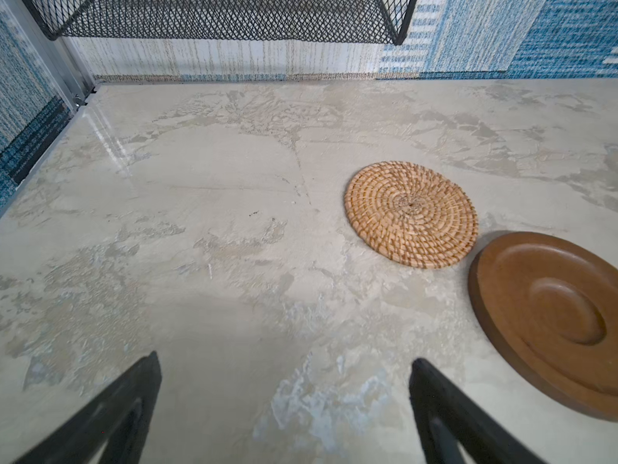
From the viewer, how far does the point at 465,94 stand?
352 mm

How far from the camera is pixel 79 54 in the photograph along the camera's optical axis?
0.319 metres

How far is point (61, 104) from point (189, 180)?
0.293 meters

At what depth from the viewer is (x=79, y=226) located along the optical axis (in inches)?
7.71

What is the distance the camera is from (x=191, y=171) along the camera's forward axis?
0.787 ft

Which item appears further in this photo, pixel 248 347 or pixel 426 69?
pixel 426 69

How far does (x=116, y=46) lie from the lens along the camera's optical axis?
31.9 cm

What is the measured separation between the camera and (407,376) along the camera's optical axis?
0.524ft

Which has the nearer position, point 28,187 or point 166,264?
point 166,264

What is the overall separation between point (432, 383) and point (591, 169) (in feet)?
1.047

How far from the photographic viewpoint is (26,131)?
0.282 m

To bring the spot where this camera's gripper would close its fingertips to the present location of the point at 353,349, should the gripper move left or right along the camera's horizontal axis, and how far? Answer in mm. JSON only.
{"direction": "right", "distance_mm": 36}

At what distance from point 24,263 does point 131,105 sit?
0.684 ft

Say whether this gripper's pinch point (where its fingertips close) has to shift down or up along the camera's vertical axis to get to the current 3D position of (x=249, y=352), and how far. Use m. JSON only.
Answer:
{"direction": "down", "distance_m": 0.020}

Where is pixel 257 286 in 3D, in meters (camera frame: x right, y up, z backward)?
(-0.037, -0.036, -0.182)

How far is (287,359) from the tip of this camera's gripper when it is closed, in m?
0.067

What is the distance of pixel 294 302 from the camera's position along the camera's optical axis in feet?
0.581

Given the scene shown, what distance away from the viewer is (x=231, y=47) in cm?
34.3

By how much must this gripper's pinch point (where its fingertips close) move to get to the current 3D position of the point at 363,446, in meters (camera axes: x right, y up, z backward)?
(0.038, -0.055, -0.045)

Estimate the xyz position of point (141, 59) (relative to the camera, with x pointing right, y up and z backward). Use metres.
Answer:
(-0.235, 0.225, -0.334)

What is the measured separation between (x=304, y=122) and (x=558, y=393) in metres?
0.281

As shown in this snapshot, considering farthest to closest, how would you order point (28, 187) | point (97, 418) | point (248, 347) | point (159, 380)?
point (28, 187), point (248, 347), point (159, 380), point (97, 418)

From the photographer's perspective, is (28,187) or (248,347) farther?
(28,187)

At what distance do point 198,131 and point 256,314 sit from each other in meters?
0.208

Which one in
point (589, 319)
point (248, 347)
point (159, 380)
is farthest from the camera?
point (589, 319)

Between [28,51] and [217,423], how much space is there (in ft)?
1.489

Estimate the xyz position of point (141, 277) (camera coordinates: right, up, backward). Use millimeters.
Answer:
(-121, -31, -177)
